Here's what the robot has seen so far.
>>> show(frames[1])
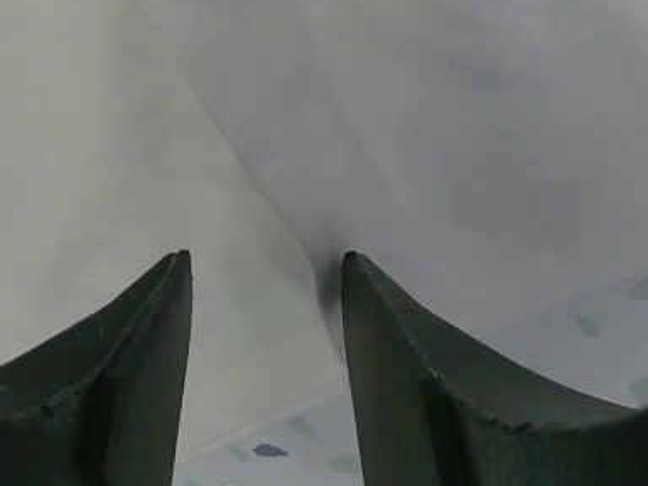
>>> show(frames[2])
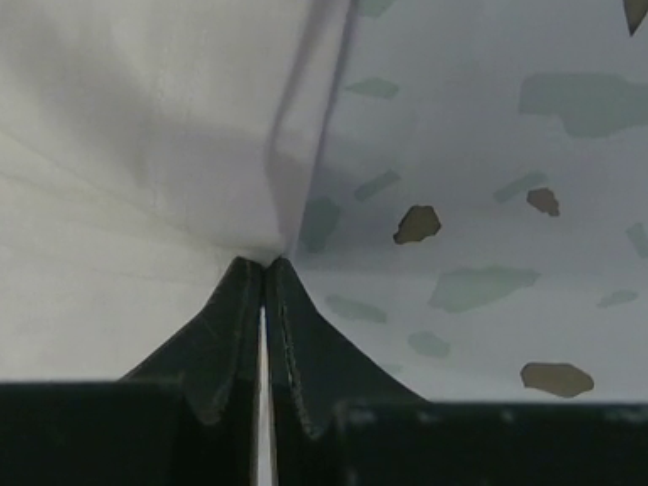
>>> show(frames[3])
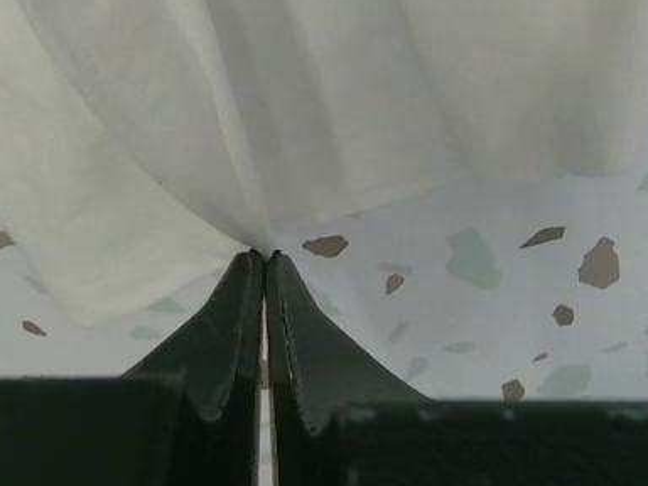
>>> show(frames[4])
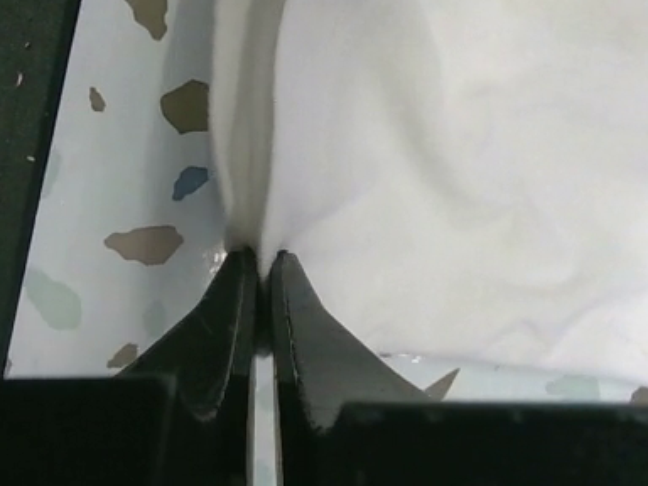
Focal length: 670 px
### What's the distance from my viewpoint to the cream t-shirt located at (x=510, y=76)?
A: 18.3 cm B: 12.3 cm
A

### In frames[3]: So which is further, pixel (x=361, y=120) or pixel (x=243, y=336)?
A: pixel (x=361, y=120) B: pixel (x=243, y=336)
A

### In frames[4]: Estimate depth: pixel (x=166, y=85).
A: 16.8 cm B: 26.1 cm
A

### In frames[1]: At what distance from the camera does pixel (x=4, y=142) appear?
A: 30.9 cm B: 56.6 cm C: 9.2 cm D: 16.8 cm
D

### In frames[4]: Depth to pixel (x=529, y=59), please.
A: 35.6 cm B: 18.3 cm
B

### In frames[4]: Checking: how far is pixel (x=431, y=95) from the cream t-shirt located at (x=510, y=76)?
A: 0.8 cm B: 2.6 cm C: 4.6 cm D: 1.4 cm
B

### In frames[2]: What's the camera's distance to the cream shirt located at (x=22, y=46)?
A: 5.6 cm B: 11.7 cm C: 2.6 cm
B

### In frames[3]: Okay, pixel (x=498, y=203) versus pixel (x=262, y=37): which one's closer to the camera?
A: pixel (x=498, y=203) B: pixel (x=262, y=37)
B

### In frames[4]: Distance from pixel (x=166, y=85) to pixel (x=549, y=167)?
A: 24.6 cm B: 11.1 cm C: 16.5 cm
B

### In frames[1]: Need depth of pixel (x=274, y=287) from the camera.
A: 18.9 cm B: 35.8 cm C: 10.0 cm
A

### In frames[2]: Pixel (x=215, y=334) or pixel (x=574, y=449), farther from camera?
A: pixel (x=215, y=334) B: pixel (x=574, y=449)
A

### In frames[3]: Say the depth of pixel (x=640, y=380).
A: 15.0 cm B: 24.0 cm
B

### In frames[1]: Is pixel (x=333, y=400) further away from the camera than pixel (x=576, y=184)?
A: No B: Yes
B

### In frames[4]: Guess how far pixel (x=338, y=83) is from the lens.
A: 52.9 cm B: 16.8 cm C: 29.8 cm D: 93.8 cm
B

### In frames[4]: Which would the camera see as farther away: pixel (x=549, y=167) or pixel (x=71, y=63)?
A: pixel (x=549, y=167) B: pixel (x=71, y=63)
A

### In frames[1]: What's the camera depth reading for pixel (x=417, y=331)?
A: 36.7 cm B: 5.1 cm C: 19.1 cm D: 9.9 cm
D

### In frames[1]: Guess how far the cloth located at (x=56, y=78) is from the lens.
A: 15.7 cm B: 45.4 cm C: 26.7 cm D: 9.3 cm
A

